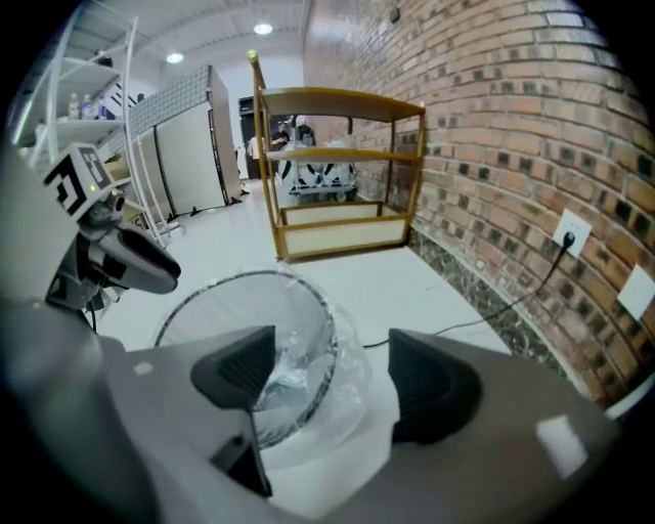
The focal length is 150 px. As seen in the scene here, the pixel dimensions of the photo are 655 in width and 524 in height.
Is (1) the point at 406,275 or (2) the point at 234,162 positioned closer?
(1) the point at 406,275

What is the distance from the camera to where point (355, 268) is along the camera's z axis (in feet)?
2.17

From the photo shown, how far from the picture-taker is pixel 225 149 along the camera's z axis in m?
1.52

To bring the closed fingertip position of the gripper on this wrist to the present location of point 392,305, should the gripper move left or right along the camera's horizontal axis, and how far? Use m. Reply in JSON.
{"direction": "right", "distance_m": 0.218}

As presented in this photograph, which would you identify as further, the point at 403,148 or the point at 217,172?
the point at 217,172

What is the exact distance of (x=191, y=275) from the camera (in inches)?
24.33

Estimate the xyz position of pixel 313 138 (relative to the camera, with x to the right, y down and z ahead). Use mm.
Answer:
(-376, -2725, 3065)

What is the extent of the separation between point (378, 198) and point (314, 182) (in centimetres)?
61.2

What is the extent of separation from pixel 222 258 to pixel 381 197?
3.501 feet

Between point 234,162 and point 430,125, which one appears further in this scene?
point 234,162

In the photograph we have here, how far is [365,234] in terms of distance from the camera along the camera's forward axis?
68.6 cm

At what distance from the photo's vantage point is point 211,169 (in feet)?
4.53

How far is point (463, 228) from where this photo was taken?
0.47 m

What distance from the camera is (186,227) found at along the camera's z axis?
47.53 inches

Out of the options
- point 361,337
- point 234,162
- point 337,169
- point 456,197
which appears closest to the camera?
point 361,337

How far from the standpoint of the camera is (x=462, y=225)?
1.565 feet

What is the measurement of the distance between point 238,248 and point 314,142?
3.39m

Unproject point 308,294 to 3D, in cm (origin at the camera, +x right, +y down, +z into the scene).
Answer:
(-2.9, 5.2, 20.5)

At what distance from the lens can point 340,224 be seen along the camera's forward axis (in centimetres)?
63.1

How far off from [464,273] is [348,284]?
0.45 metres

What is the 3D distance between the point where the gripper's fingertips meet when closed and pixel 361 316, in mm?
393

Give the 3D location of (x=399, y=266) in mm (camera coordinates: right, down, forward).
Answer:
(315, 47, 663)

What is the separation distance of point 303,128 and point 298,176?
2.83 m

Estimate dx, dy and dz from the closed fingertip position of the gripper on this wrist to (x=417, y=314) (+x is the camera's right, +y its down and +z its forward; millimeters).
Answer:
(291, 138, 342)

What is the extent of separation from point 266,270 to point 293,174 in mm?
1242

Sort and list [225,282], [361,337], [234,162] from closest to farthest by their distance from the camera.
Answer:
[225,282]
[361,337]
[234,162]

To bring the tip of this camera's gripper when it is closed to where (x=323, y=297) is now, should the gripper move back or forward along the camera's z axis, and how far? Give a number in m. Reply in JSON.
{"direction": "forward", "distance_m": 0.086}
